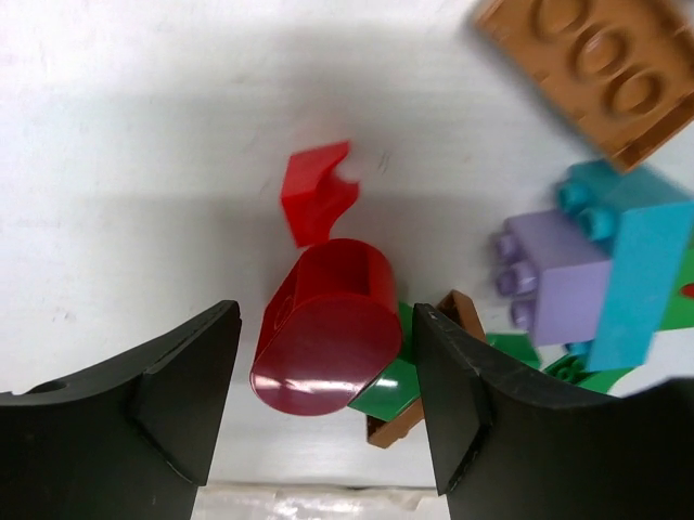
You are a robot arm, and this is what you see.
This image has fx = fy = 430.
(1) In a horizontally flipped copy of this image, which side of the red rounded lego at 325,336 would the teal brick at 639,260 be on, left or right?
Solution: left
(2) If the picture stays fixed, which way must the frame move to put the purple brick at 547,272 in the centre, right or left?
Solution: right
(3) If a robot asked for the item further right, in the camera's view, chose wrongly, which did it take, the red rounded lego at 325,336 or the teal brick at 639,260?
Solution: the red rounded lego
